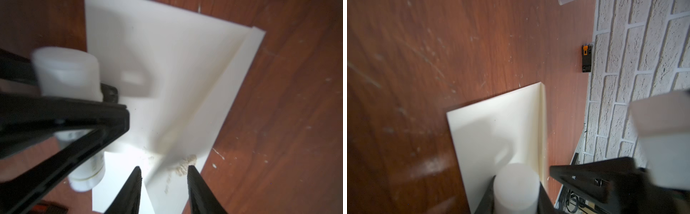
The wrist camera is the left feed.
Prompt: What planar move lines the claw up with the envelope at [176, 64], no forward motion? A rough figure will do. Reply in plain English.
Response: 0 inches to the right and 3 inches up in the tool frame.

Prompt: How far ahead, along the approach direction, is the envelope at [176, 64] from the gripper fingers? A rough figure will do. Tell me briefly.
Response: 1 inch or so.

